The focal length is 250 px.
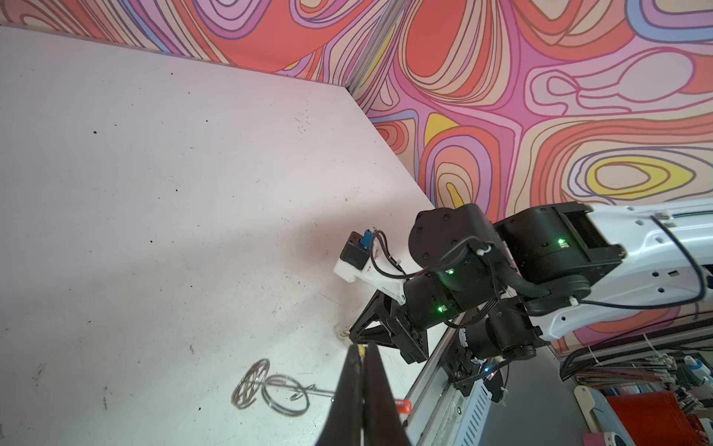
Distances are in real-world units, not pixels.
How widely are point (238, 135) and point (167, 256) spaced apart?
0.840 ft

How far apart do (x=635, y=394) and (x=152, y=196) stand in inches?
44.29

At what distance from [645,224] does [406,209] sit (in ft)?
1.473

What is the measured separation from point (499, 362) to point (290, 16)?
0.830 meters

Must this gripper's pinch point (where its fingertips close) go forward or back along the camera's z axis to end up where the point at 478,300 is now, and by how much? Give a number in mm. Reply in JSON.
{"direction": "forward", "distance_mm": 170}

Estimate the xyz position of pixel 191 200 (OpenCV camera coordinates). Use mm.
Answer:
(-240, -24, 356)

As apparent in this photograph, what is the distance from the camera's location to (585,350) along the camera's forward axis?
64.0 cm

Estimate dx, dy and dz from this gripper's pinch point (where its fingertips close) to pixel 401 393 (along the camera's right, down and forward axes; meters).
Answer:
(0.065, 0.197, 0.285)

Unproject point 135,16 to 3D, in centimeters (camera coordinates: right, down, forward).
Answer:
(-40.0, -33.7, 44.4)

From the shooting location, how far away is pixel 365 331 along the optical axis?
1.119 feet

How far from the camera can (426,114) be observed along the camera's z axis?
2.528 ft

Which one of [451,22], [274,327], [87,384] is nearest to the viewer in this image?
[87,384]

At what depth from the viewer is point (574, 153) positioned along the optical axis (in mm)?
572

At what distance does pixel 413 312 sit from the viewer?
11.37 inches

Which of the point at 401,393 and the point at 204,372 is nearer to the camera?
the point at 204,372

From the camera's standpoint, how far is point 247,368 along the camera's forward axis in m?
0.288

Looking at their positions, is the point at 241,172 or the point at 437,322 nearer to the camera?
the point at 437,322

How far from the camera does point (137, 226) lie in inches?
11.95

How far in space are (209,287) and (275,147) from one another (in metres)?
0.296

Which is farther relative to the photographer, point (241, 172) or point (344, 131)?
point (344, 131)

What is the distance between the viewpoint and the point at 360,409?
6.6 cm

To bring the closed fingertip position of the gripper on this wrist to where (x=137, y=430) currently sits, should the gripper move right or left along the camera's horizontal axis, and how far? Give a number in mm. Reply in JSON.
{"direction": "left", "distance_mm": 196}

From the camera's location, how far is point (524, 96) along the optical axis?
0.606 metres

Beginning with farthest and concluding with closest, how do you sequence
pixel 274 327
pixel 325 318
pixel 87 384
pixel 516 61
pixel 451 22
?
pixel 451 22 > pixel 516 61 > pixel 325 318 > pixel 274 327 > pixel 87 384

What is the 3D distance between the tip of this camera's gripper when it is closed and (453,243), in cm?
15.1

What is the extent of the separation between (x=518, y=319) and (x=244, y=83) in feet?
2.305

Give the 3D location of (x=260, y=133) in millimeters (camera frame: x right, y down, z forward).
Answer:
(-201, -164, 511)
